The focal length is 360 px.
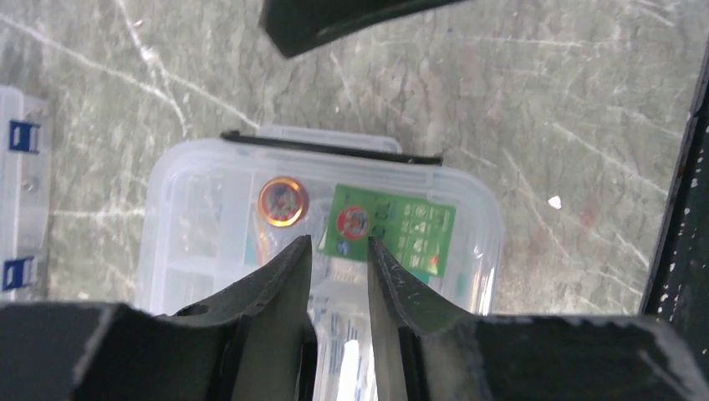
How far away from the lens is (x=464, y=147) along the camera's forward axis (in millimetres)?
278

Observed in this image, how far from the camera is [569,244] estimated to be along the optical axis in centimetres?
26.6

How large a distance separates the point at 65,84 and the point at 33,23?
0.069 meters

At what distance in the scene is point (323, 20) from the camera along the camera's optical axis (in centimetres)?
9.1

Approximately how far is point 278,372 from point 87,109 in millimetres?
363

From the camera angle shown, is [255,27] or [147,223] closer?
[147,223]

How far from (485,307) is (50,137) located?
397 mm

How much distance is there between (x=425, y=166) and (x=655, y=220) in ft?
0.693

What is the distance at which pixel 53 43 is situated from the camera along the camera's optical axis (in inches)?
13.29

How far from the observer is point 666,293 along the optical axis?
255 millimetres

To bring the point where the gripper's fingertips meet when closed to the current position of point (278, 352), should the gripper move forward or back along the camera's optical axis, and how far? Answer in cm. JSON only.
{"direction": "back", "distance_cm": 6.8}

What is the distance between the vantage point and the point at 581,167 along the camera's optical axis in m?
0.264

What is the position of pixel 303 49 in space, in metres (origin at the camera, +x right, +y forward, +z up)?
(-0.014, 0.098, 0.042)

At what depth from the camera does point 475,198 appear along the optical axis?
0.514 feet

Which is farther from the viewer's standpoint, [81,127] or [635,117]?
[81,127]

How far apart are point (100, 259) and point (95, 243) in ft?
0.051

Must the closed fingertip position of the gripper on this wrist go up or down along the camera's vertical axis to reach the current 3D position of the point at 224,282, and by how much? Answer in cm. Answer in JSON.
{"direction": "down", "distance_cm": 2.0}

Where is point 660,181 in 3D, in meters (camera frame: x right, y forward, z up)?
(0.220, 0.256, 0.015)

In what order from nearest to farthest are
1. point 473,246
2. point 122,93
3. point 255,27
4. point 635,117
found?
point 473,246 < point 635,117 < point 255,27 < point 122,93

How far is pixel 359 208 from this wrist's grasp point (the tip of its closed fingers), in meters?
0.024

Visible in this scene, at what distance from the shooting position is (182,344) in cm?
4.3

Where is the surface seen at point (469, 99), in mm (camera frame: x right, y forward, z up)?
(89, 276, 79)

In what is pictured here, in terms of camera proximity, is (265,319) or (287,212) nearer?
(265,319)

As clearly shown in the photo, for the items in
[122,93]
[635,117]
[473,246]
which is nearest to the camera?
[473,246]

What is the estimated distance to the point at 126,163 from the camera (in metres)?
0.327

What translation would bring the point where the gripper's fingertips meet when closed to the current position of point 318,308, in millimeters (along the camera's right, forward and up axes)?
(-10, 19, -32)

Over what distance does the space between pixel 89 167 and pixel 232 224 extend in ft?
0.826
